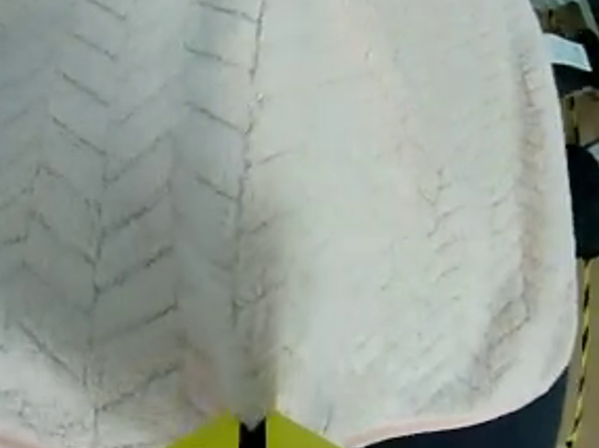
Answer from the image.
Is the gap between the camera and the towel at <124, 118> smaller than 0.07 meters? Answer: no
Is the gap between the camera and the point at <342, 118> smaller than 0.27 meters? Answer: yes
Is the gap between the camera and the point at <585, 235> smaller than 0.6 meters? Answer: no
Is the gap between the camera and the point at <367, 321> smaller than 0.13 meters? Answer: no
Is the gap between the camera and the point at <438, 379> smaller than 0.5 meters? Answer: yes
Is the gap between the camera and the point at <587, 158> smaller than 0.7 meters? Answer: no
